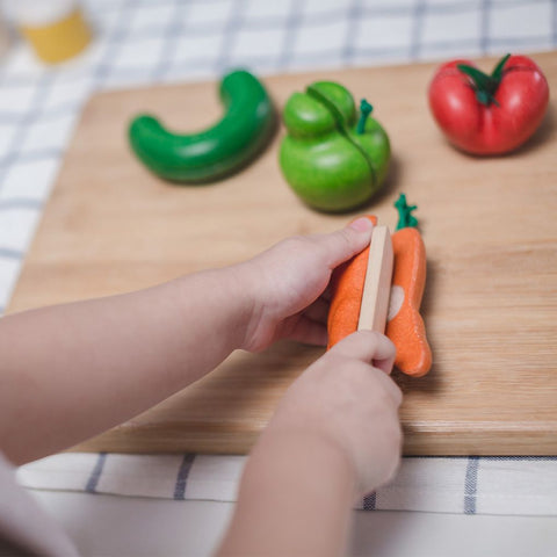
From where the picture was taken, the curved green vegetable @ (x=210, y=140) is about 686 mm away.
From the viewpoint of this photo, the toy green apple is 617 mm away.
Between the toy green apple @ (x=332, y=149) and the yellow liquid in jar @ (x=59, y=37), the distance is 408 mm.
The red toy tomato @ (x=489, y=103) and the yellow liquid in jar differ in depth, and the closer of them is the red toy tomato.
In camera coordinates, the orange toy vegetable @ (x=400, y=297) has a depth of 573 mm.
